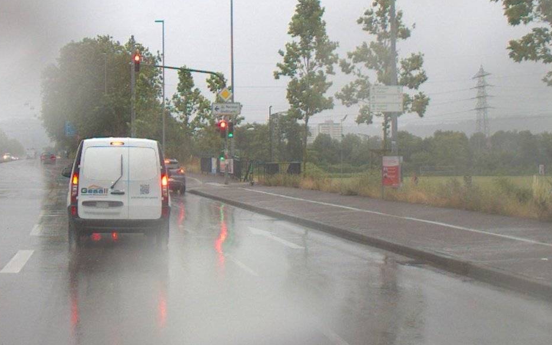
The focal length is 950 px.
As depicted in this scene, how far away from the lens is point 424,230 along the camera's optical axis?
59.5ft

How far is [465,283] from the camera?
11816 millimetres

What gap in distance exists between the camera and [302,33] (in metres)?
44.5

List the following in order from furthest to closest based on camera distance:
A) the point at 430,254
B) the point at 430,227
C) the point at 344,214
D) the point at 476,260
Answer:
the point at 344,214 → the point at 430,227 → the point at 430,254 → the point at 476,260

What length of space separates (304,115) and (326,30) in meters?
4.28

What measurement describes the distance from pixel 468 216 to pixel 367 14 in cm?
1455

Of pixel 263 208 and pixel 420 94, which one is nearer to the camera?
pixel 263 208

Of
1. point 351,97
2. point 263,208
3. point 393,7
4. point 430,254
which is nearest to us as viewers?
point 430,254

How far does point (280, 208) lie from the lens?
2656 centimetres

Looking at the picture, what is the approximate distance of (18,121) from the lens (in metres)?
15.2

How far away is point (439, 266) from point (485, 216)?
23.3 ft

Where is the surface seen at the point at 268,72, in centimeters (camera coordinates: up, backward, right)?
(505, -5060, -38)

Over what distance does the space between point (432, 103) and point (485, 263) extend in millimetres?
21417

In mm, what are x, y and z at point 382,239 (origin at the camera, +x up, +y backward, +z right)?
(-1121, -17098, 1852)

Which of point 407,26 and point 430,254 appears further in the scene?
point 407,26

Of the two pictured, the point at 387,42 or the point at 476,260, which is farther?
the point at 387,42

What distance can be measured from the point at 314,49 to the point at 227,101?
747cm

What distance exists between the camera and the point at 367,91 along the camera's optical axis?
109 ft

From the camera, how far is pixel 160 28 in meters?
50.3

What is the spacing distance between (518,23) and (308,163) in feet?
79.8

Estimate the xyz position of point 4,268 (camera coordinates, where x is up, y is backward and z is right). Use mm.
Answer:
(-1224, -12477, -3631)

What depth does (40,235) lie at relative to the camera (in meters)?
15.3

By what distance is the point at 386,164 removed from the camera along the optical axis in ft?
96.1
